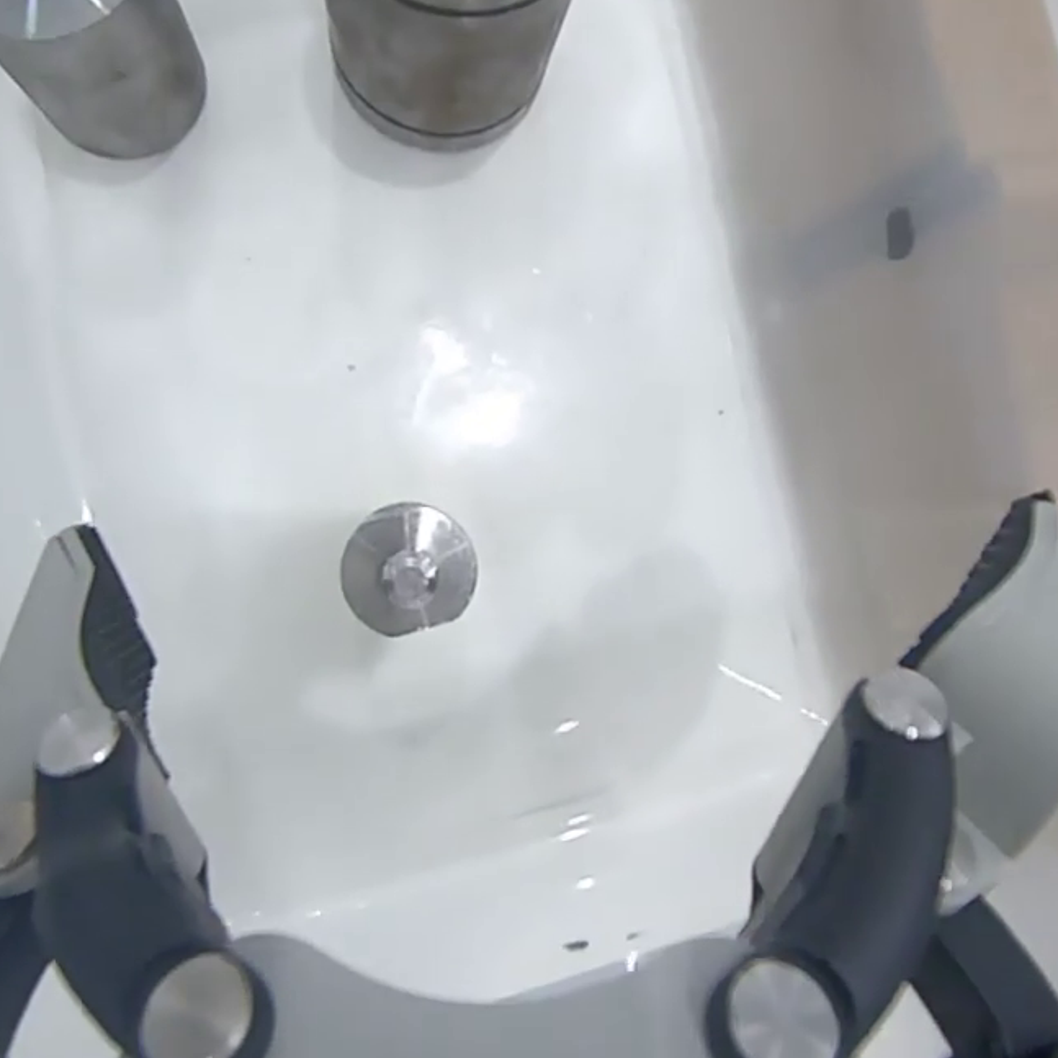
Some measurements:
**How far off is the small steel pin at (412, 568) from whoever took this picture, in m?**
0.14 meters

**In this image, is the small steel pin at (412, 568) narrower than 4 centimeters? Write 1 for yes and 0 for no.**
1

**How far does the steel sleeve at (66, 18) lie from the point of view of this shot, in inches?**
5 inches

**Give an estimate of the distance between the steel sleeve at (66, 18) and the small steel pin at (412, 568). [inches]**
4 inches

